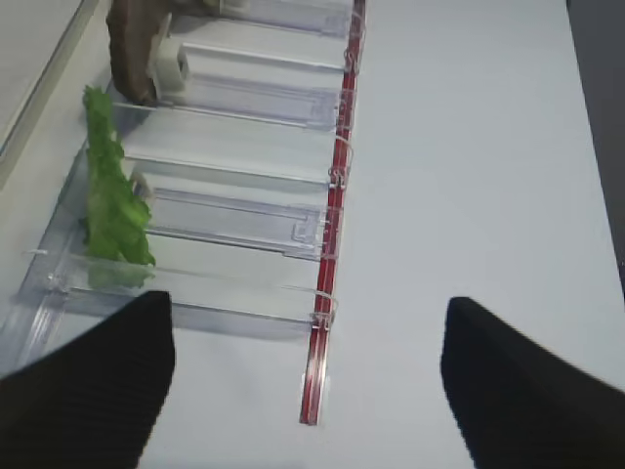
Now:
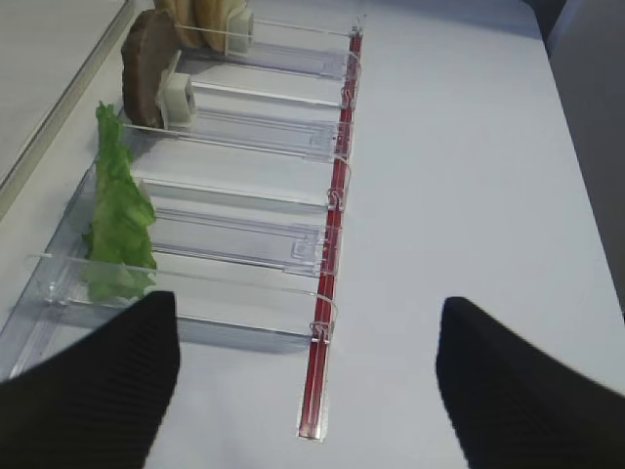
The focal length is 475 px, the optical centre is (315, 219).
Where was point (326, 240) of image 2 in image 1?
[327, 222]
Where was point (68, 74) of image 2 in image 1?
[54, 35]
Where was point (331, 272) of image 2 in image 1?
[332, 255]
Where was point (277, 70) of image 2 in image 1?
[277, 28]
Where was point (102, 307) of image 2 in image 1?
[103, 294]
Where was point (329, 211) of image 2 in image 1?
[330, 190]
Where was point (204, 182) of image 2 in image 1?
[201, 158]
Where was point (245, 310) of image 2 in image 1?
[246, 295]
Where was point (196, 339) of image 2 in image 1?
[197, 326]
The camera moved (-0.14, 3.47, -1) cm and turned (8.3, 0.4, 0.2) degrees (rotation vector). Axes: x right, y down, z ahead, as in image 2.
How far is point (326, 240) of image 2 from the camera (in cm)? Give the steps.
Match in image 1: (327, 222)
Lens distortion: small
Corrected for the turn = (327, 222) rotated by (-8.3, -0.4, -0.2) degrees = (324, 291)
Shift in y = 291 - 240 = 51 px
Pixels from centre = 291 - 219 = 72 px
Depth = (focal length × move down - pixels from centre × move ahead) / shift = (475 × 3.47 - 72 × (-1)) / 51 = (1648.25 - (-72)) / 51 = 1720.25 / 51 = 33.7 cm
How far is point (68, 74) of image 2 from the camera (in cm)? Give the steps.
Match in image 1: (54, 35)
Lens distortion: small
Corrected for the turn = (54, 35) rotated by (-8.3, -0.4, -0.2) degrees = (61, 111)
Shift in y = 111 - 74 = 37 px
Pixels from centre = 111 - 219 = -108 px
Depth = (focal length × move down - pixels from centre × move ahead) / shift = (475 × 3.47 - (-108) × (-1)) / 37 = (1648.25 - 108) / 37 = 1540.25 / 37 = 41.6 cm
